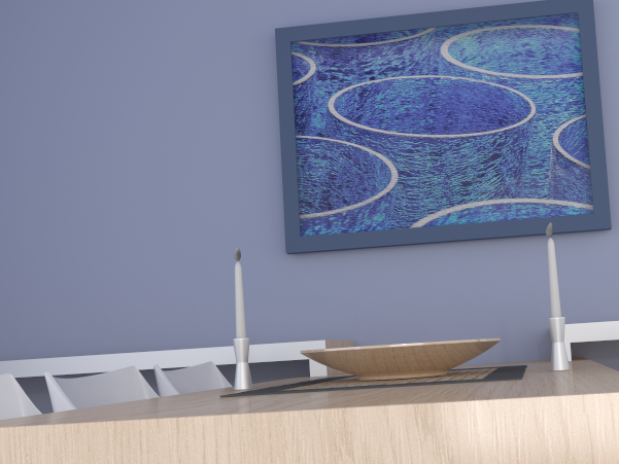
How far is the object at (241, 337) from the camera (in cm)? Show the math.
Opposite edges: (239, 248), (242, 390)
True size ~ 34.6 cm
Size in the image = sqrt((242 - 239)**2 + (390 - 248)**2) = 142 px
Focal length ~ 910 px
Distance = focal length * true size / size in the image = 910 * 34.6 / 142 = 221.7 cm
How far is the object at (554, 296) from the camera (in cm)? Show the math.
Opposite edges: (547, 227), (561, 370)
True size ~ 33.5 cm
Size in the image = sqrt((561 - 547)**2 + (370 - 227)**2) = 144 px
Distance = focal length * true size / size in the image = 910 * 33.5 / 144 = 211.7 cm
